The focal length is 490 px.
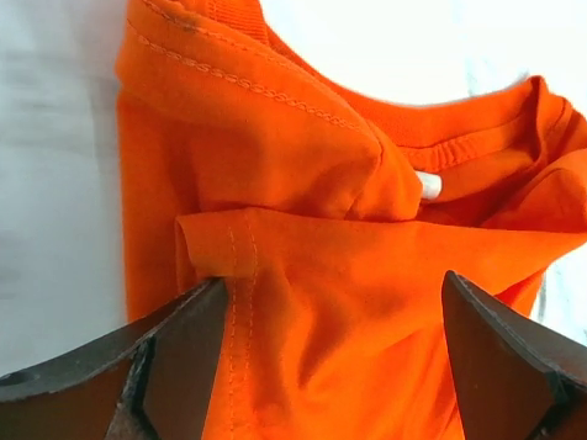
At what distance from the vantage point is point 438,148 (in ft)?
0.680

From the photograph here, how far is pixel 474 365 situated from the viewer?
4.15 inches

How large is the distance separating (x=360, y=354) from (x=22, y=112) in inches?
5.40

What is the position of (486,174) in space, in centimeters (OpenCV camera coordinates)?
(9.1, -2.1, 21.9)

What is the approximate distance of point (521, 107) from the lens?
9.20 inches

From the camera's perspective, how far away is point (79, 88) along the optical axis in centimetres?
12.8

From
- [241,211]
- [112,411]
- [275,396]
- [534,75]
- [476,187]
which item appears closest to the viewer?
[112,411]

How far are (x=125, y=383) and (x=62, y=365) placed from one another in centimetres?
1.2

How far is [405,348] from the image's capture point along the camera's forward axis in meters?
0.206

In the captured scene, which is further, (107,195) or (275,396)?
(275,396)

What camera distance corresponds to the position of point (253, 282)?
15.5 centimetres

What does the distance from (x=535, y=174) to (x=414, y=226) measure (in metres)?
0.088

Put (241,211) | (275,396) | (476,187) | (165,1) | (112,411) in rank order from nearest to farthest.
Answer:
(112,411) → (165,1) → (241,211) → (275,396) → (476,187)

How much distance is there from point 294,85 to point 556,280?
24.5 cm

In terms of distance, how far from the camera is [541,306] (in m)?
0.292

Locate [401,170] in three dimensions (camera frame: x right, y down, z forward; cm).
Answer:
(4.1, -1.9, 18.2)

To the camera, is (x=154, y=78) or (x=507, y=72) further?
(x=507, y=72)

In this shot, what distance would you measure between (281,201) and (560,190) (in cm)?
14.6

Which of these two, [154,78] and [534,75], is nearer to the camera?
[154,78]

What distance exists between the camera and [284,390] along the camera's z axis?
0.167 meters

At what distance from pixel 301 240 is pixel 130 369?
87 millimetres

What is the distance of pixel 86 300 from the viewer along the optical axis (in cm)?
13.7

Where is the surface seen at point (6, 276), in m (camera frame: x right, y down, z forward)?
(-0.071, 0.014, 0.126)
